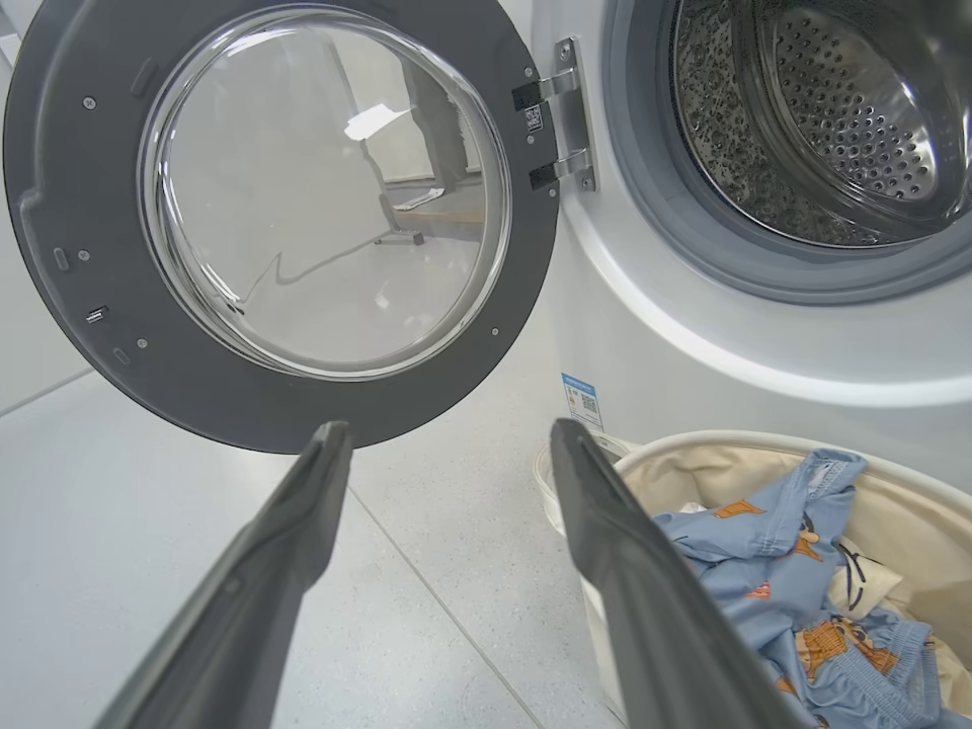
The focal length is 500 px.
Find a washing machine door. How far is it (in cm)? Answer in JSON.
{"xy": [101, 243], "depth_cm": 36.7}
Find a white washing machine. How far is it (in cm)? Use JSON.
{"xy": [820, 333], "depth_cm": 40.2}
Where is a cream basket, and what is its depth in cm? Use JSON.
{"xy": [951, 566], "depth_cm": 33.9}
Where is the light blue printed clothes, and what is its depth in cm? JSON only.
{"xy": [780, 596], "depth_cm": 31.6}
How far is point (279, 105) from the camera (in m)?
0.378
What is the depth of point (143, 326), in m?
0.397
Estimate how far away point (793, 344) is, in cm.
42.8
